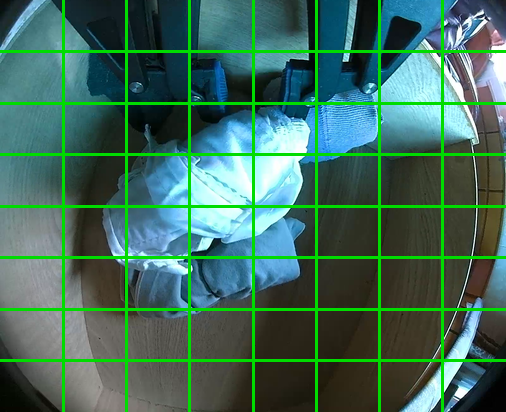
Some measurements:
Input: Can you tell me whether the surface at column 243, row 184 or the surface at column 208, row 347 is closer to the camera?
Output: the surface at column 243, row 184
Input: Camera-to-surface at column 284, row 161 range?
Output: 9.1 cm
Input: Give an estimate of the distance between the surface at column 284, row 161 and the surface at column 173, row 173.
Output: 5.0 cm
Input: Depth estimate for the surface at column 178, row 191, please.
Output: 7.9 cm
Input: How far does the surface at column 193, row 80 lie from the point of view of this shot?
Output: 6.8 cm
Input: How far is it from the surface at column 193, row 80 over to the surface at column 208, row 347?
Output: 23.2 cm
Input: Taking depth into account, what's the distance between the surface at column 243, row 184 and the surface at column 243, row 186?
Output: 0.1 cm
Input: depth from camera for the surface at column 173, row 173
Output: 7.8 cm
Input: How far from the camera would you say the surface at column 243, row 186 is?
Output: 8.5 cm
